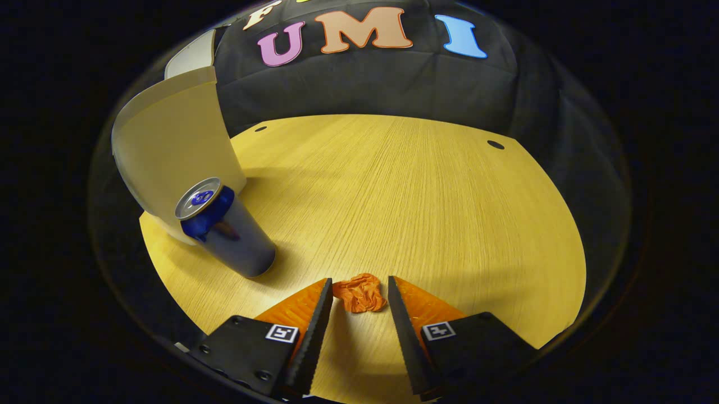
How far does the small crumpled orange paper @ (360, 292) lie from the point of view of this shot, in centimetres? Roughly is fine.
About 15 centimetres from the camera.
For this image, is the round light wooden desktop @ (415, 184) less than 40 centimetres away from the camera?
Yes.
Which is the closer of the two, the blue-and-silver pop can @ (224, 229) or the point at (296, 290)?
I'd say the blue-and-silver pop can @ (224, 229).
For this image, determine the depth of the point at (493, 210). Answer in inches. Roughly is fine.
Approximately 9 inches.
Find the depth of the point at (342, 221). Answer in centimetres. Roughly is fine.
22 centimetres.
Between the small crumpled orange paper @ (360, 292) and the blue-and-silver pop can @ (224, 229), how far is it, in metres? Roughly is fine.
0.13 metres
